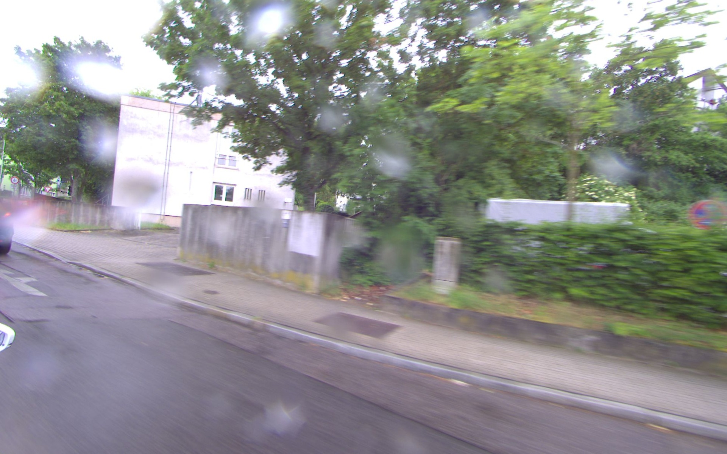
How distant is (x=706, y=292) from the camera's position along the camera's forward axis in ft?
19.7

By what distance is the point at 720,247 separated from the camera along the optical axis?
6024 millimetres

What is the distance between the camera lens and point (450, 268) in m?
7.67

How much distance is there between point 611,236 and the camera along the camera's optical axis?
6.60 metres

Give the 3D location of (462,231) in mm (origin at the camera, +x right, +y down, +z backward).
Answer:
(2060, -117, -7863)

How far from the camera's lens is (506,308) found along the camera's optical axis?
6686 mm

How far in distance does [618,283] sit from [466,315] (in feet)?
9.24

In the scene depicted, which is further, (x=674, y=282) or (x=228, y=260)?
(x=228, y=260)

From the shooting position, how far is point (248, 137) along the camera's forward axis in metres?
16.8

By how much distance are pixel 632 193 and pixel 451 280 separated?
2207 centimetres

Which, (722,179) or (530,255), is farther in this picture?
(722,179)

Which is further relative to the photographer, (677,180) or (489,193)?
(677,180)

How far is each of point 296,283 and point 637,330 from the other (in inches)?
258

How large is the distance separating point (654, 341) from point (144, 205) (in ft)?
97.4

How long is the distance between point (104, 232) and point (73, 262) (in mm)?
10224

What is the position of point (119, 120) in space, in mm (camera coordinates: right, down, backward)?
(-19608, -8949, -29779)

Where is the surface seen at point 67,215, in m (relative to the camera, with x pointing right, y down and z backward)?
(-16.03, -1.13, -20.13)

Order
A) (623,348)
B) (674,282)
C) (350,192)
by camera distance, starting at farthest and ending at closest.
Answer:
1. (350,192)
2. (674,282)
3. (623,348)

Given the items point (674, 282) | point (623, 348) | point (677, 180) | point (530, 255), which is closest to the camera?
point (623, 348)

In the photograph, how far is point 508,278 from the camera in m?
7.53

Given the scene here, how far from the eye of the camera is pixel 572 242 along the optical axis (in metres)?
6.92

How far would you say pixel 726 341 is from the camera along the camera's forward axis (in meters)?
5.73

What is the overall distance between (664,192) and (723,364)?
2740 cm
